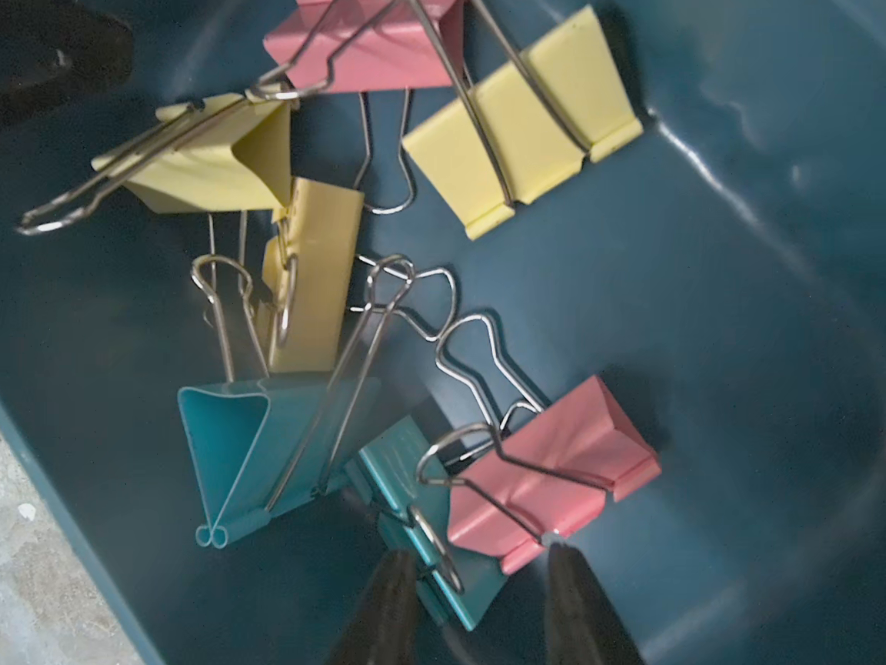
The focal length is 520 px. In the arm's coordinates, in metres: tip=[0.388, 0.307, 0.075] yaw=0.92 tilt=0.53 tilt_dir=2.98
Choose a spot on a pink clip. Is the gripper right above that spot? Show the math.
Pink clip: at (551, 473)
Going straight down, the gripper lands at: (518, 499)
Offset right in the picture ≈ 0.008 m
Offset up in the picture ≈ 0.007 m
Picture right, in the arm's axes = (cos(yaw), sin(yaw)) = (cos(0.92), sin(0.92)) = (0.606, 0.796)
Picture up, in the arm's axes = (-sin(yaw), cos(yaw)) = (-0.796, 0.606)
Move = offset right × picture right + offset up × picture up = 0.008 × (0.606, 0.796) + 0.007 × (-0.796, 0.606) = (-0.001, 0.011) m
Target = tip + move = (0.388, 0.307) + (-0.001, 0.011) = (0.387, 0.318) m
Distance to move = √((-0.001)² + 0.011²) = 0.011 m
Lined up (within 0.02 m)? 0.011 < 0.02, so yes
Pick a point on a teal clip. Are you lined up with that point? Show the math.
Teal clip: at (458, 593)
Going straight down, the gripper lands at: (518, 499)
Offset right in the picture ≈ -0.017 m
Offset up in the picture ≈ -0.026 m
Picture right, in the arm's axes = (cos(yaw), sin(yaw)) = (cos(0.92), sin(0.92)) = (0.606, 0.796)
Picture up, in the arm's axes = (-sin(yaw), cos(yaw)) = (-0.796, 0.606)
Move = offset right × picture right + offset up × picture up = -0.017 × (0.606, 0.796) + (-0.026) × (-0.796, 0.606) = (0.010, -0.029) m
Target = tip + move = (0.388, 0.307) + (0.010, -0.029) = (0.398, 0.278) m
Distance to move = √(0.010² + (-0.029)²) = 0.031 m
Lined up (within 0.02 m)? 0.031 ≥ 0.02, so no
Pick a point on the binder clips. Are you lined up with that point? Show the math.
Binder clips: at (314, 265)
Going straight down, the gripper lands at: (518, 499)
Offset right in the picture ≈ -0.059 m
Offset up in the picture ≈ 0.053 m
Picture right, in the arm's axes = (cos(yaw), sin(yaw)) = (cos(0.92), sin(0.92)) = (0.606, 0.796)
Picture up, in the arm's axes = (-sin(yaw), cos(yaw)) = (-0.796, 0.606)
Move = offset right × picture right + offset up × picture up = -0.059 × (0.606, 0.796) + 0.053 × (-0.796, 0.606) = (-0.078, -0.015) m
Target = tip + move = (0.388, 0.307) + (-0.078, -0.015) = (0.310, 0.292) m
Distance to move = √((-0.078)² + (-0.015)²) = 0.079 m
Lined up (within 0.02 m)? 0.079 ≥ 0.02, so no
